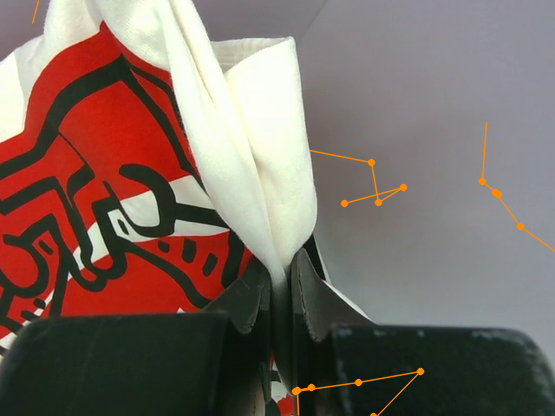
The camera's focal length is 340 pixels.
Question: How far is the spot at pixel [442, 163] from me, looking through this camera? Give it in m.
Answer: 0.232 meters

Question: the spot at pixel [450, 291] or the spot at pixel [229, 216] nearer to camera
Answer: the spot at pixel [229, 216]

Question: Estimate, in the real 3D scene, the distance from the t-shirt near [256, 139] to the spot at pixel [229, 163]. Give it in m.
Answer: 0.016 meters

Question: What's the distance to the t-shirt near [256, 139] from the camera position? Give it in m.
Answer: 0.118 meters

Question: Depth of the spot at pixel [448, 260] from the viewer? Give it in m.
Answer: 0.255 meters

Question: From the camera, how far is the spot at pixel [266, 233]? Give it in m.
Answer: 0.116 meters

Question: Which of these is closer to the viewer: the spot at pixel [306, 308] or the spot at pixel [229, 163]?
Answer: the spot at pixel [306, 308]

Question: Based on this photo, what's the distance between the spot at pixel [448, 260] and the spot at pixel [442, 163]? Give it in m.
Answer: 0.075 meters

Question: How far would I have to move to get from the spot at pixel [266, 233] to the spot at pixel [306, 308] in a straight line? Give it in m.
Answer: 0.040 meters

